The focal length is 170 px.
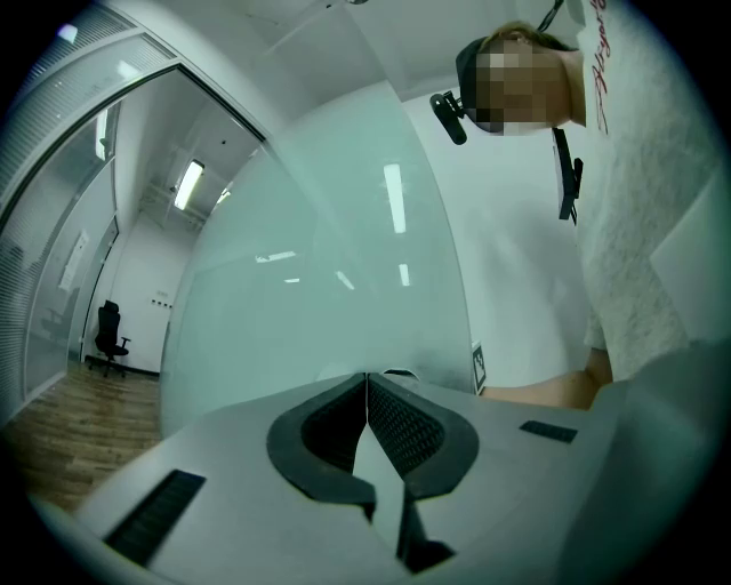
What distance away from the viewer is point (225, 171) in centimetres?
61.2

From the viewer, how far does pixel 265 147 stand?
2.620 ft
